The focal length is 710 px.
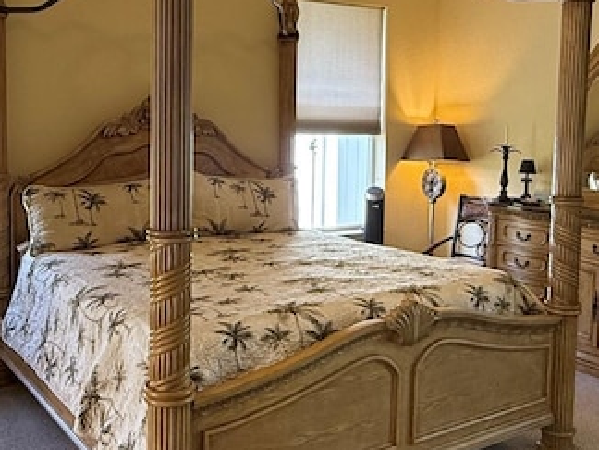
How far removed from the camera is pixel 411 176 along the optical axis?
5509mm

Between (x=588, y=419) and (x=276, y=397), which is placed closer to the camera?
(x=276, y=397)

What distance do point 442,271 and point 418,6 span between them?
292 cm

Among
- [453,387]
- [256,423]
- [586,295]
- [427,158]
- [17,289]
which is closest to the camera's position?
[256,423]

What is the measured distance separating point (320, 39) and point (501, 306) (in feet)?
8.61

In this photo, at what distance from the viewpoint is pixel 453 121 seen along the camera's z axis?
215 inches

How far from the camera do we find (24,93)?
150 inches

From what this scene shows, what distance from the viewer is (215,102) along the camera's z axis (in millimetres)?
4473

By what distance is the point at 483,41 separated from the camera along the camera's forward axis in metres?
5.18

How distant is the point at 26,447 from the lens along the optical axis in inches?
124

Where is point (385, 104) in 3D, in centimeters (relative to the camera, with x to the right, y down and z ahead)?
(64, -90, 531)

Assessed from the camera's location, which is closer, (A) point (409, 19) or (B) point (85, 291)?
(B) point (85, 291)

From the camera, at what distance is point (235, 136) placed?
181 inches

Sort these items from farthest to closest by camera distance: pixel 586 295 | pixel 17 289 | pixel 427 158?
pixel 427 158
pixel 586 295
pixel 17 289

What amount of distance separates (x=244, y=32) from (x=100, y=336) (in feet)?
8.44

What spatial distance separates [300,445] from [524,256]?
261 cm

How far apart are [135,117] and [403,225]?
7.67 ft

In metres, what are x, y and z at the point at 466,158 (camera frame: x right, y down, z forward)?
(1.21, -0.49, 5.25)

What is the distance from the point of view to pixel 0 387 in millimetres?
3758

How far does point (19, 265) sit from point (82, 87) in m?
1.05

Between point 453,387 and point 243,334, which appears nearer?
point 243,334

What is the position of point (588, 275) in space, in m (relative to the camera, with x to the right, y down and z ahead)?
(1.64, 0.27, 4.19)

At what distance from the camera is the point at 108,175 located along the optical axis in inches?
159
